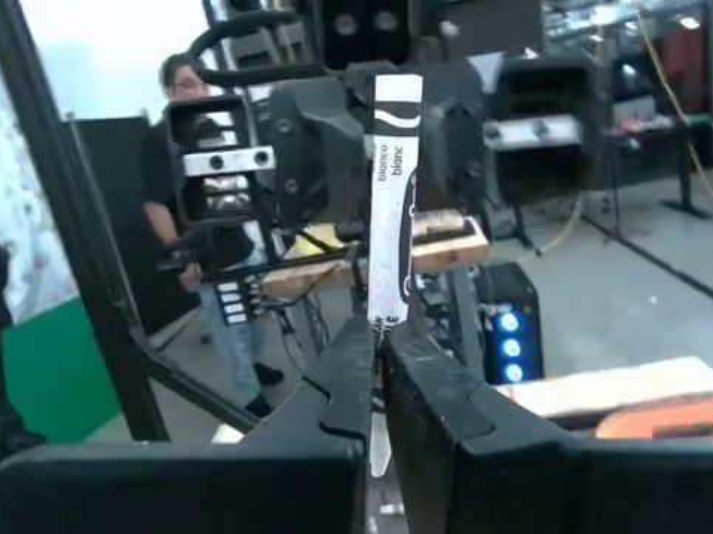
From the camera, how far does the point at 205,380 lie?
2.964 metres

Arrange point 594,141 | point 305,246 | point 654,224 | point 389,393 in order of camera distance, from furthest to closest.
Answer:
point 654,224 → point 305,246 → point 594,141 → point 389,393

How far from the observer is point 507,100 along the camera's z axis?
0.210m

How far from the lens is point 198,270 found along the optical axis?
1.858 meters

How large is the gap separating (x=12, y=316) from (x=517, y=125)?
2929mm

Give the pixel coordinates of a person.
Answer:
(189,89)

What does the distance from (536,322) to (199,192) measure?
1.982m

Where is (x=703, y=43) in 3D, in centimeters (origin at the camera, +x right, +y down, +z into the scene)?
(300.8, -194.0, 424.3)

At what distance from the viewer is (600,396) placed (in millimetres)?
698

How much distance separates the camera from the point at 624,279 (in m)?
3.145

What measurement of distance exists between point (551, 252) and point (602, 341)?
1581 mm

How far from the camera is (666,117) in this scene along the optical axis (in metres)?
3.991

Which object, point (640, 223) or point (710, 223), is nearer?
point (710, 223)

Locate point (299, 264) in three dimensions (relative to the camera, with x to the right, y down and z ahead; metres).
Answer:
(-0.220, -0.009, 1.839)

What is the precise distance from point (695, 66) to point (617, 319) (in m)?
3.039

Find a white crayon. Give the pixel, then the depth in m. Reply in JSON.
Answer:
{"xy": [397, 192], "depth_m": 0.104}

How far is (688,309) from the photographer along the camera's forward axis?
2615mm

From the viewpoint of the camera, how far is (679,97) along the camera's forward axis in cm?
434.8

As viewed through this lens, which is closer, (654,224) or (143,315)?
(143,315)
